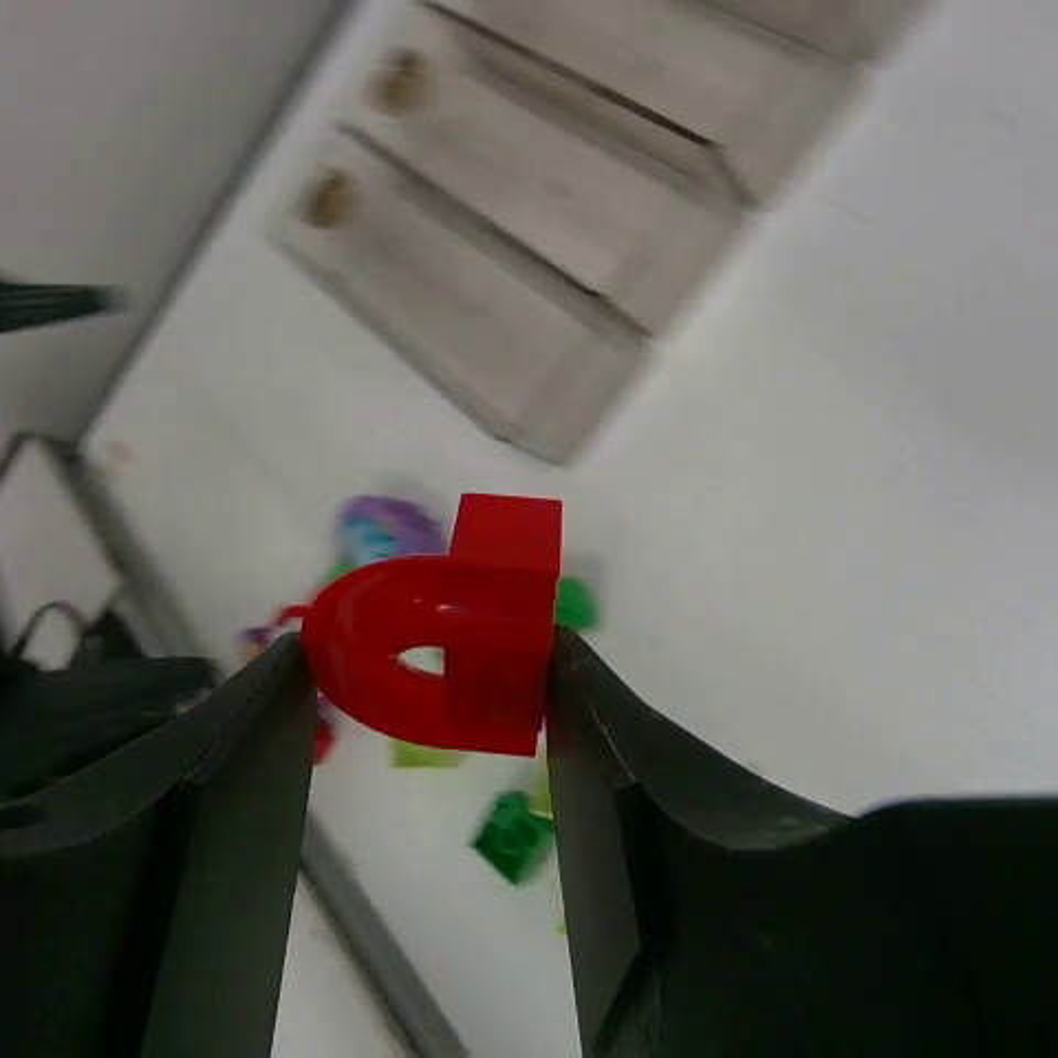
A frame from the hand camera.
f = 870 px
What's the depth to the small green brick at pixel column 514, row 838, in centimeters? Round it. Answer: It's about 41 cm away.
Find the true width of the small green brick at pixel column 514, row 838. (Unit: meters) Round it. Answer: 0.03 m wide.
